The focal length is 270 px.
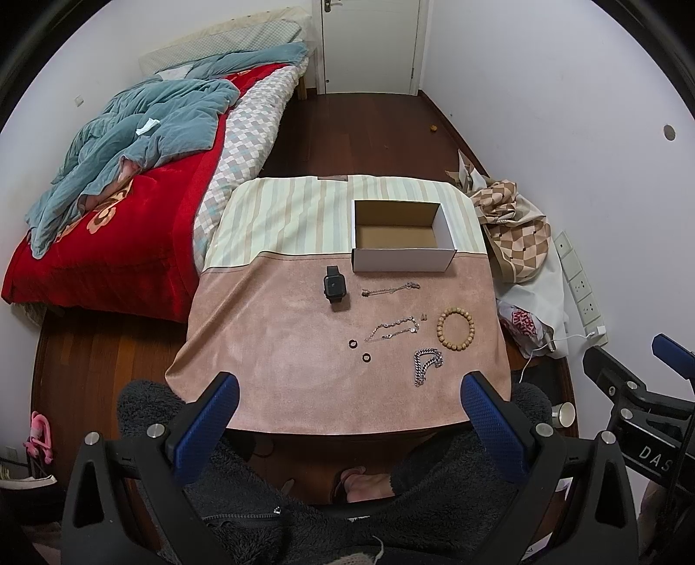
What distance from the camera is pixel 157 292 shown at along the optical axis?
0.587m

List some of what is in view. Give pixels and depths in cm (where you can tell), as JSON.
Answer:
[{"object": "bed", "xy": [130, 182]}, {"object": "thick silver chain", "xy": [426, 364]}, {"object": "black smartwatch", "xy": [335, 287], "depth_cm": 42.1}, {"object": "thin chain", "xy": [390, 290]}, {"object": "wooden bead bracelet", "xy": [455, 329]}, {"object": "empty white cardboard box", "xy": [402, 260], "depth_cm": 45.2}]

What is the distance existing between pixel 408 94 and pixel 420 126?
740mm

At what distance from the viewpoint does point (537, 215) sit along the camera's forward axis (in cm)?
75.6

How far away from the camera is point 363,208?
49.6 cm

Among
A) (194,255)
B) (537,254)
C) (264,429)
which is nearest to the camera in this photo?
(264,429)

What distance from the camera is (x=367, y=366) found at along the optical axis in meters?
0.406

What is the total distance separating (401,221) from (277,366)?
1.210ft

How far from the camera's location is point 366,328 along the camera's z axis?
436 mm

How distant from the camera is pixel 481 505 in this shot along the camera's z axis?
24.1 centimetres

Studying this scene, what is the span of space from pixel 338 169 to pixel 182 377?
1288 millimetres

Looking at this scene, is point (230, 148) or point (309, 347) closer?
point (309, 347)

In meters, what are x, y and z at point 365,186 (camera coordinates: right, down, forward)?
(0.037, -0.258, 0.597)

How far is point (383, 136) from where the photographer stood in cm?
152.8

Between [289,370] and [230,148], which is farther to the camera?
[230,148]

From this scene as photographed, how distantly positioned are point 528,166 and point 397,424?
117.0 centimetres

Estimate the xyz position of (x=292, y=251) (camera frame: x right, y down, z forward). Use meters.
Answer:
(-0.111, -0.084, 0.507)

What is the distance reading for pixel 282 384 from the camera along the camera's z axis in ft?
1.281
